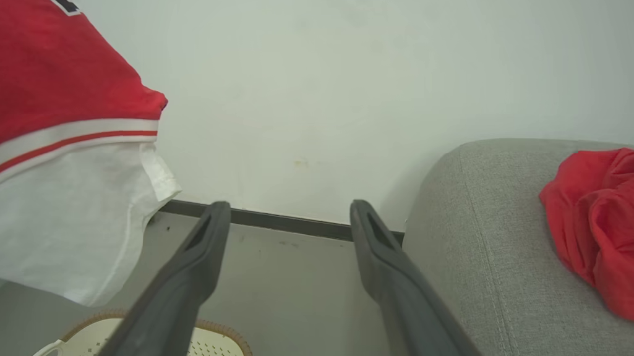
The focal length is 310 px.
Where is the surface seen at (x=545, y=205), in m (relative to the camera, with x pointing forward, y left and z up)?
(0.306, -0.227, -0.028)

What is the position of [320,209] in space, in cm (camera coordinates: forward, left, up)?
(70.0, -0.7, -7.4)

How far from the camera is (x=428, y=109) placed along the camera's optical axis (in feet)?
1.700

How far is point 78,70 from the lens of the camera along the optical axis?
0.586ft

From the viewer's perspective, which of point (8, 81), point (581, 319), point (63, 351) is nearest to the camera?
point (8, 81)

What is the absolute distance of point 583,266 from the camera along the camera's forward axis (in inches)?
8.96

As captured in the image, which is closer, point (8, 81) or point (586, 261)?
point (8, 81)

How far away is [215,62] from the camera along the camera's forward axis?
1.852 feet

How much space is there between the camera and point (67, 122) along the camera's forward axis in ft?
0.569

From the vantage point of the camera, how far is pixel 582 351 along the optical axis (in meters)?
0.192

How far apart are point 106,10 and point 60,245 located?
56.7cm

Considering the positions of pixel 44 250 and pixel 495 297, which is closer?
pixel 44 250

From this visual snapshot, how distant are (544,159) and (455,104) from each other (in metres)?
0.168

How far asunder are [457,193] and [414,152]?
0.195m

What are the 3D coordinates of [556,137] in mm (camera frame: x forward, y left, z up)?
(490, -377, 63)

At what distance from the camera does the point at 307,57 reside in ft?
1.710

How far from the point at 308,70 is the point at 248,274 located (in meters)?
0.452

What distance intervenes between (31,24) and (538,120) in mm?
597

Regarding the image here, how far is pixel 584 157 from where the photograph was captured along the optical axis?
10.94 inches

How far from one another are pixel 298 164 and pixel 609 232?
502 mm

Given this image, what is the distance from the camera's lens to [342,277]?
663 mm

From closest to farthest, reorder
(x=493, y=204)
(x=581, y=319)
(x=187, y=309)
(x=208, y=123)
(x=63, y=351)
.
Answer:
(x=187, y=309) → (x=581, y=319) → (x=493, y=204) → (x=63, y=351) → (x=208, y=123)
